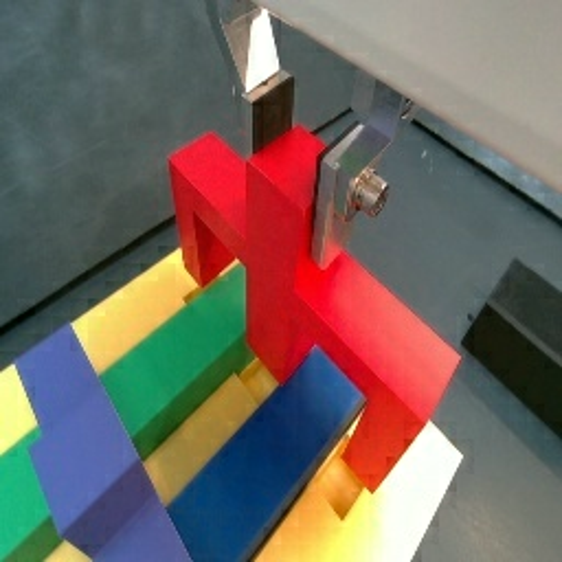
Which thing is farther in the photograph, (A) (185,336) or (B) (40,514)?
(A) (185,336)

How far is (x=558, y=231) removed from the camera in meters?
0.427

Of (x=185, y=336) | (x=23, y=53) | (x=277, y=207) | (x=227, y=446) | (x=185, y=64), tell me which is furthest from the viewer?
(x=185, y=64)

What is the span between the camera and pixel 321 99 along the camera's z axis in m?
0.492

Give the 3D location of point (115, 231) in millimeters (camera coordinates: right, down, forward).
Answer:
(-159, -39, 341)

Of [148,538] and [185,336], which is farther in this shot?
[185,336]

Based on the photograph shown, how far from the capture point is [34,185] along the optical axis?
0.302m

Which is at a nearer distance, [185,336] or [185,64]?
[185,336]

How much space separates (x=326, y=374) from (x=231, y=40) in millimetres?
146

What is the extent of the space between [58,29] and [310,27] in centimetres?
33.3

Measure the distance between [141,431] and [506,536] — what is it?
25.8 centimetres

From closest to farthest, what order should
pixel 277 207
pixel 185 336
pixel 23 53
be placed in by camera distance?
pixel 277 207
pixel 185 336
pixel 23 53

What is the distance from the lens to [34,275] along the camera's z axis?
0.303 m

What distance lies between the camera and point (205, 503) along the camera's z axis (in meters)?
0.166

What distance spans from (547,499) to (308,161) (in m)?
0.283

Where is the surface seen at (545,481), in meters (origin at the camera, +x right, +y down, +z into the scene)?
(0.213, 0.117, 0.268)

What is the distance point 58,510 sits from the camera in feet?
0.389

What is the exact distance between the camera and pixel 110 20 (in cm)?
33.4

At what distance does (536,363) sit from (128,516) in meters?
0.307

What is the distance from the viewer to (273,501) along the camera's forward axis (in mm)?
169

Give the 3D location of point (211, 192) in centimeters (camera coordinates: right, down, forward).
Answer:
(-3.1, -3.4, 17.2)

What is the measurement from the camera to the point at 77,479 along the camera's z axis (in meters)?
0.124

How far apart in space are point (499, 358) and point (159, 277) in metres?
0.296
